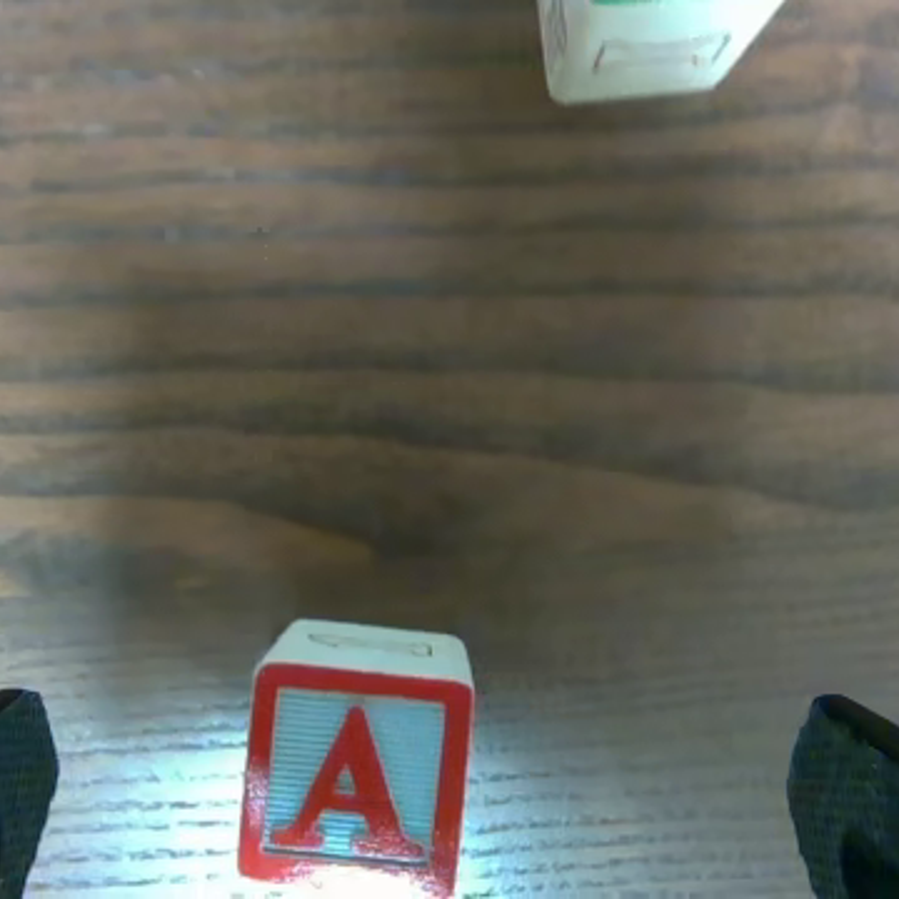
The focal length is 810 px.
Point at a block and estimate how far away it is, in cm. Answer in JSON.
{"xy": [363, 687], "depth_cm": 10.9}
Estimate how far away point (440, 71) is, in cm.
14.2
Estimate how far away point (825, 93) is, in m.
0.142
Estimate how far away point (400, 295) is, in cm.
14.1
